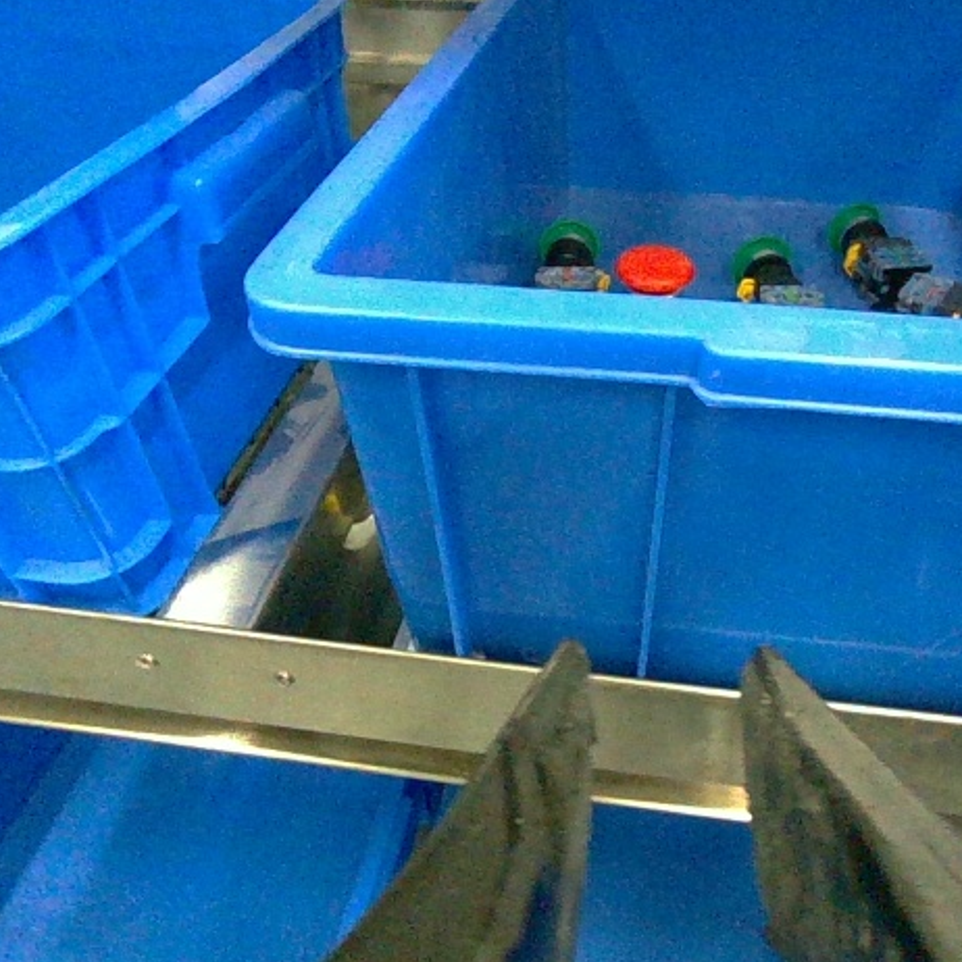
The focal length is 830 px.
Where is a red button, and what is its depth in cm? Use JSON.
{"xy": [648, 267], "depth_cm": 50.7}
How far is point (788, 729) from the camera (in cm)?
8.0
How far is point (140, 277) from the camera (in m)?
0.299
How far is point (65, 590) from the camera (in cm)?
31.1
